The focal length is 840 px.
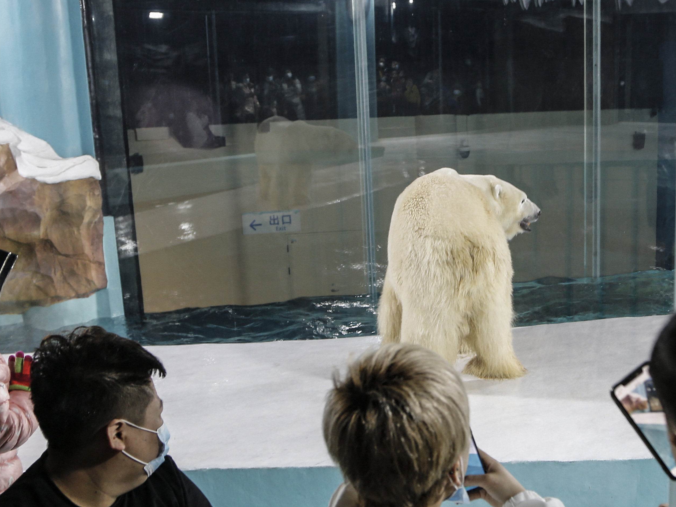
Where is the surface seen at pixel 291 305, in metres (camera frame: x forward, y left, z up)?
(4.40, 0.23, -0.27)

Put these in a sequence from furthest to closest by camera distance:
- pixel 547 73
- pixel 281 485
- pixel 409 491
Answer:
pixel 547 73 → pixel 281 485 → pixel 409 491

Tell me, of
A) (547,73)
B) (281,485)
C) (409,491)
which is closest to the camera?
(409,491)

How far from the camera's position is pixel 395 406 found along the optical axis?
94 cm

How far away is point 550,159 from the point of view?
392 cm

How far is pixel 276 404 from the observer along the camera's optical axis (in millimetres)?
3202

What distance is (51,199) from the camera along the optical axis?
4.33m

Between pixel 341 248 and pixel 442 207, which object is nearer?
pixel 442 207

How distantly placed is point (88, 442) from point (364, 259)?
10.1ft

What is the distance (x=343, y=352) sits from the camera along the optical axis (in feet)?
12.6

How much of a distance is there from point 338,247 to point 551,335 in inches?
48.1

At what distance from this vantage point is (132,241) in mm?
4337

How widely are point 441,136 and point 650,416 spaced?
3128 mm

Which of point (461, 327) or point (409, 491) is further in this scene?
point (461, 327)

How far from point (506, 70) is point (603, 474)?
6.95 ft

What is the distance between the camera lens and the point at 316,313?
4.37 metres

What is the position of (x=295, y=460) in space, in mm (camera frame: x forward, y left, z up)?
(2690, 128, -652)

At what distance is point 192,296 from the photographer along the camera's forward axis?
4280mm

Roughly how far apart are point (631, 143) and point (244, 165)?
6.30 ft

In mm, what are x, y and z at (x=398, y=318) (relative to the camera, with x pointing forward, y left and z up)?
(3081, -224, -238)

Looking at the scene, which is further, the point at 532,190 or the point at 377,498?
the point at 532,190

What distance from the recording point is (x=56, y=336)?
1302 mm

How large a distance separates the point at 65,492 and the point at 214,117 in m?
3.25
